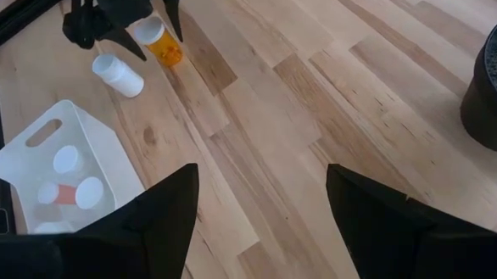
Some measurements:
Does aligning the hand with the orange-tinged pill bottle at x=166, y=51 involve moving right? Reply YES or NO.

NO.

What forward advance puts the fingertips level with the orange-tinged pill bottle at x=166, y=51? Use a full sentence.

The forward distance from the fingertips along the gripper's axis to the orange-tinged pill bottle at x=166, y=51 is 32.0 cm.

